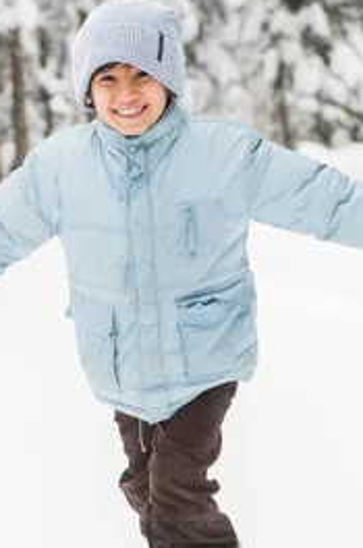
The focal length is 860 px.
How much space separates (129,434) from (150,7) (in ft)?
4.40

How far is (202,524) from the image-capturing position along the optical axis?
2490 mm

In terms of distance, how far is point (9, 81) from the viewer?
17.2 metres

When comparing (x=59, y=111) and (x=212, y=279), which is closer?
(x=212, y=279)

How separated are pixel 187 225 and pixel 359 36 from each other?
1616cm

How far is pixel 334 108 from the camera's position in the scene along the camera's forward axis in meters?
18.2

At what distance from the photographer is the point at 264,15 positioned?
18.0 meters

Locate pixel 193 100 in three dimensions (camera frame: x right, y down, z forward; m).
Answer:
(0.27, -3.81, 19.41)

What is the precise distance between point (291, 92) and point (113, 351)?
16403 mm

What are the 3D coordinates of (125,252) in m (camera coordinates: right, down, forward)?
(-0.16, -0.06, 2.49)

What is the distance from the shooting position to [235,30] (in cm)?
1843

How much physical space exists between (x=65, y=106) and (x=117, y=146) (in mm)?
15317

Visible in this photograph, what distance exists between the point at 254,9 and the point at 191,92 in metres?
2.27

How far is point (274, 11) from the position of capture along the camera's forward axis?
58.4 feet

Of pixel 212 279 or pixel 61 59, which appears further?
pixel 61 59

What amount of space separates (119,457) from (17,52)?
37.8 feet

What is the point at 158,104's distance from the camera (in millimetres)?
2550

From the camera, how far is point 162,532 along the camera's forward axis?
2526 millimetres

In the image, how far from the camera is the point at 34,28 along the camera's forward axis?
522 inches

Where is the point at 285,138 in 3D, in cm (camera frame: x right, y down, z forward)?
(216, -281, 1833)
